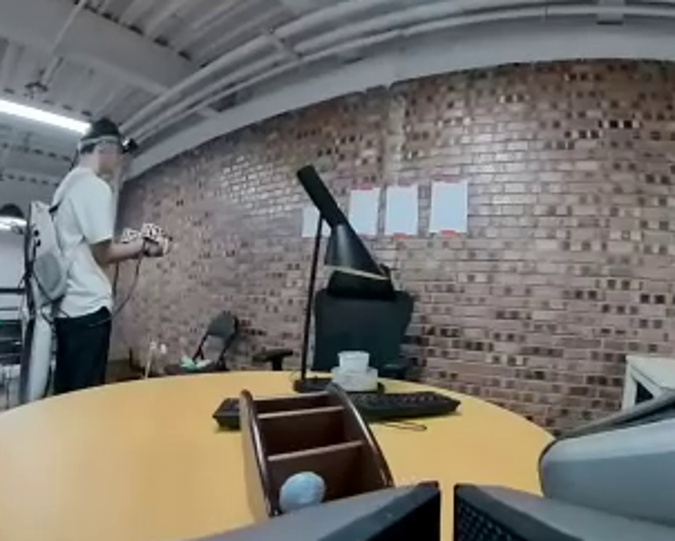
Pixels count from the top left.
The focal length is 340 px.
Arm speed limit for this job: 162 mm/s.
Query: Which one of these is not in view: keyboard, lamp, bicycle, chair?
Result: Bicycle
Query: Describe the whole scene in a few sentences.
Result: A yellow table stands in an indoor room with a brick wall and pipes along the ceiling. On the table are a dark wooden organizer, a black keyboard and a black desk lamp. A person in a white shirt and a cap stands to the left, holding something in their hands.
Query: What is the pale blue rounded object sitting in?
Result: The dark wooden organizer
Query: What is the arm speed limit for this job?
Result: The arm speed limit is 162 mm/s.
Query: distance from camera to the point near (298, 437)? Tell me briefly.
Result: 1.0 ft or so.
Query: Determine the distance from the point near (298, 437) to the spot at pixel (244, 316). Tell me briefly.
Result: About 8.6 ft.
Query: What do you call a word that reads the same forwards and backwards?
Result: A palindrome
